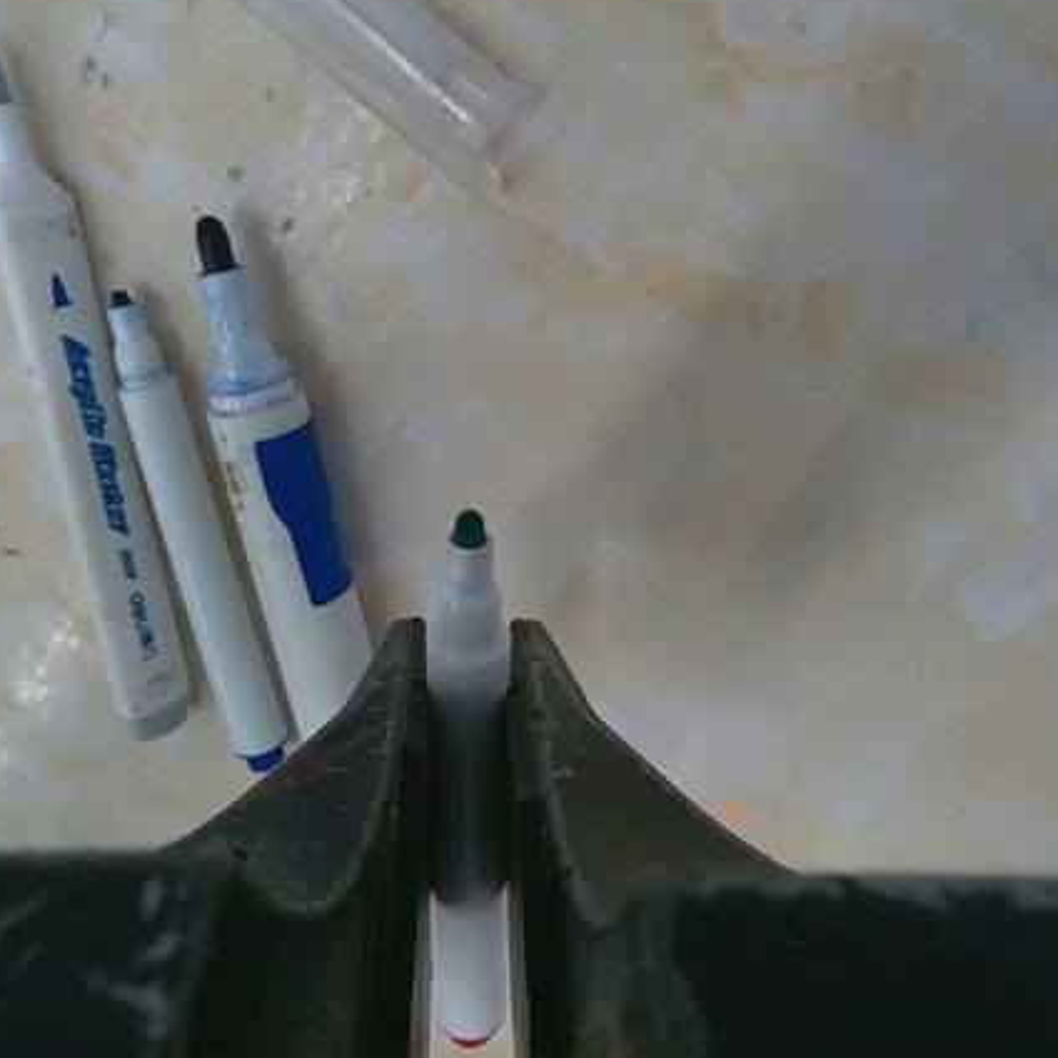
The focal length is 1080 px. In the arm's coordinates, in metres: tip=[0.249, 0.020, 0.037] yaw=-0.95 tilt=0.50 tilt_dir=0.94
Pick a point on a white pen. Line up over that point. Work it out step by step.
White pen: at (33, 220)
Where the gripper would land: (508, 559)
Offset right in the picture ≈ -0.067 m
Offset up in the picture ≈ 0.052 m
Picture right, in the arm's axes = (cos(yaw), sin(yaw)) = (cos(-0.95), sin(-0.95)) = (0.582, -0.813)
Picture up, in the arm's axes = (-sin(yaw), cos(yaw)) = (0.813, 0.582)
Move = offset right × picture right + offset up × picture up = -0.067 × (0.582, -0.813) + 0.052 × (0.813, 0.582) = (0.003, 0.085) m
Goal = tip + move = (0.249, 0.020) + (0.003, 0.085) = (0.252, 0.105) m
Length of the move = √(0.003² + 0.085²) = 0.085 m
Already lined up (within 0.02 m)? 0.085 ≥ 0.02, so no
